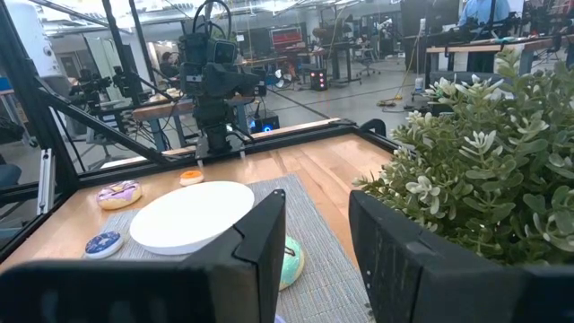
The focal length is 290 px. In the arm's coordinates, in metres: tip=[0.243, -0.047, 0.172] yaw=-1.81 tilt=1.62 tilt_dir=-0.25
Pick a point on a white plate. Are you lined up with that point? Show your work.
White plate: at (190, 215)
Going straight down, the gripper lands: below the image
Error right in the image ≈ -0.195 m
Error up in the image ≈ 0.347 m
Image right, in the arm's axes = (cos(yaw), sin(yaw)) = (cos(-1.81), sin(-1.81)) = (-0.237, -0.972)
Image up, in the arm's axes = (-sin(yaw), cos(yaw)) = (0.972, -0.237)
Move = error right × image right + error up × image up = -0.195 × (-0.237, -0.972) + 0.347 × (0.972, -0.237) = (0.383, 0.107) m
New position = tip + move = (0.243, -0.047) + (0.383, 0.107) = (0.626, 0.060) m
Length of the move = √(0.383² + 0.107²) = 0.398 m
Lined up (within 0.02 m)? 0.398 ≥ 0.02, so no
